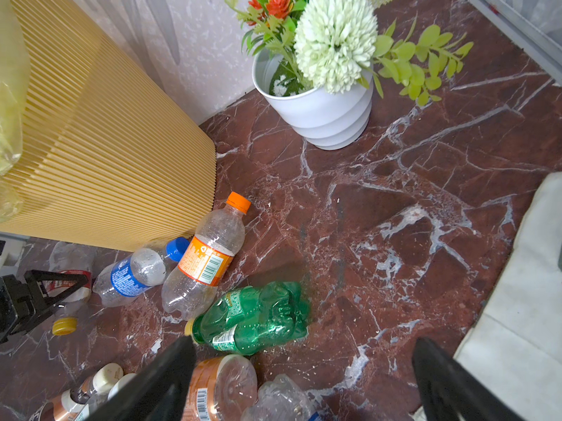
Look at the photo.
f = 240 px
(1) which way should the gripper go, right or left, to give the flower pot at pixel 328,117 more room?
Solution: left
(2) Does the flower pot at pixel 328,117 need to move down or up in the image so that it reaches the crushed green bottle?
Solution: down
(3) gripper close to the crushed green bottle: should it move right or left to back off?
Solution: right
